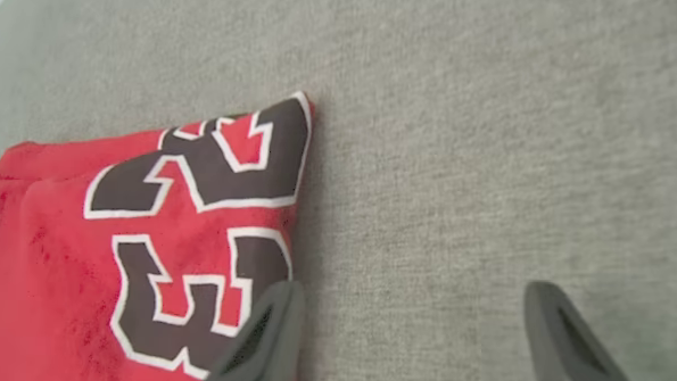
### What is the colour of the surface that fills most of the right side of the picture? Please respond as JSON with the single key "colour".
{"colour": "grey"}

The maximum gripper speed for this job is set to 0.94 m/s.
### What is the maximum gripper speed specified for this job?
0.94 m/s

### Does the surface at [381, 119] appear deeper in the image than the red shirt near [46, 342]?
no

### Estimate the camera's range to the surface at [525, 237]. Measure in centimetres. A rough figure will do.
12 cm

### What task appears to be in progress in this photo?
The gripper appears to be positioned to handle a piece of fabric, possibly to fold or pick it up.

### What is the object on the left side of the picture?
It is a piece of fabric, apparently a garment, bearing large numerals or lettering with an outline.

